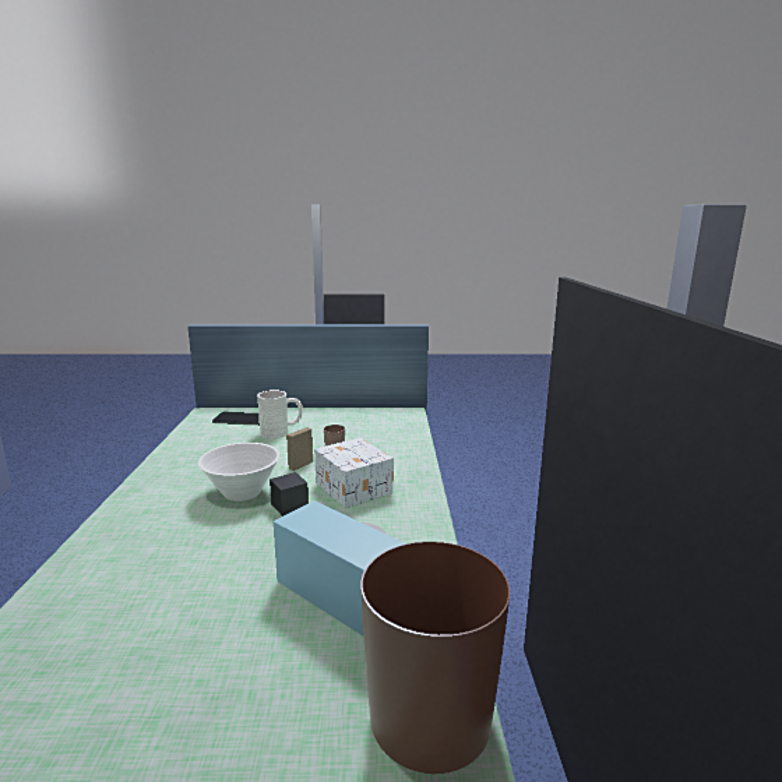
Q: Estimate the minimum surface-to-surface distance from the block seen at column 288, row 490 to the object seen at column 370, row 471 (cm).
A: Roughly 5 centimeters
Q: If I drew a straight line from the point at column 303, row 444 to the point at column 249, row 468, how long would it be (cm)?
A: Roughly 12 centimeters
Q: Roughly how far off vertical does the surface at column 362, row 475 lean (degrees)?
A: Roughly 1 degree
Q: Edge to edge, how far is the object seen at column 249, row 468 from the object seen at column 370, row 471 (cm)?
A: Roughly 7 centimeters
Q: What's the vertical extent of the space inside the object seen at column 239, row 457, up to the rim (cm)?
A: Roughly 6 centimeters
